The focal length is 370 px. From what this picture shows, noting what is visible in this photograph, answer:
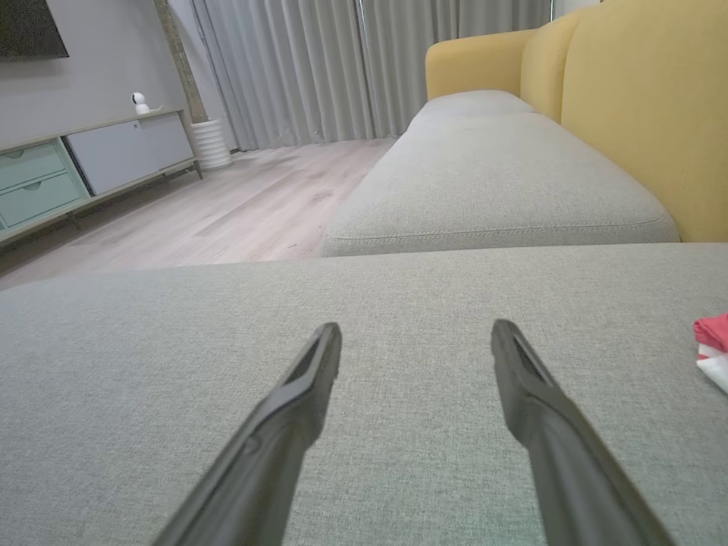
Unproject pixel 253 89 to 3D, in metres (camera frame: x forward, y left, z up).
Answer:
(3.686, 0.994, 1.679)

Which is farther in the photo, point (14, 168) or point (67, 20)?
point (67, 20)

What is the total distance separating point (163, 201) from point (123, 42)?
1186mm

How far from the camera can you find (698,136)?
18.50 inches

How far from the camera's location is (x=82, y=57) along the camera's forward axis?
249.3 centimetres

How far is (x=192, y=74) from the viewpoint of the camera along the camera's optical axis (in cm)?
313.0

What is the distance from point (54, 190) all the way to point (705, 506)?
2.535 m

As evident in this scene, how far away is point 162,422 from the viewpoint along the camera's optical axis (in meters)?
0.230

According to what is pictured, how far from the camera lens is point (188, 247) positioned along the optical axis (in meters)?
1.688

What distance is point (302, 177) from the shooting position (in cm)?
255.4

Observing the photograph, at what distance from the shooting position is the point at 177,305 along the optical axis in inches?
14.59

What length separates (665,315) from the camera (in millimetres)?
230

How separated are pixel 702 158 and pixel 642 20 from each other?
38.7 cm

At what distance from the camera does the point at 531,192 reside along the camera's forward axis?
56.0cm

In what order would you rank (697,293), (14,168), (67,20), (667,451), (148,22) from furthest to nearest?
(148,22) → (67,20) → (14,168) → (697,293) → (667,451)

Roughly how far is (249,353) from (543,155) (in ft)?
2.259

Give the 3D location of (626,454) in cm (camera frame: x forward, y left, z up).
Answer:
(15.2, -12.1, -8.4)

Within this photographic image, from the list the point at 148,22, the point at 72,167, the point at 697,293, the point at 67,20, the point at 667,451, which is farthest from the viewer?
the point at 148,22

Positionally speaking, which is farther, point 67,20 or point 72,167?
point 67,20

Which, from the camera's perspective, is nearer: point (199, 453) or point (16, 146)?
point (199, 453)

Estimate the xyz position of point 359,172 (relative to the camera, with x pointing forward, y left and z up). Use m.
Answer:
(2.447, 0.023, 0.634)

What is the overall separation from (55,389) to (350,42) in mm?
3627

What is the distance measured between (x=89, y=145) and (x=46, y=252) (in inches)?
23.86
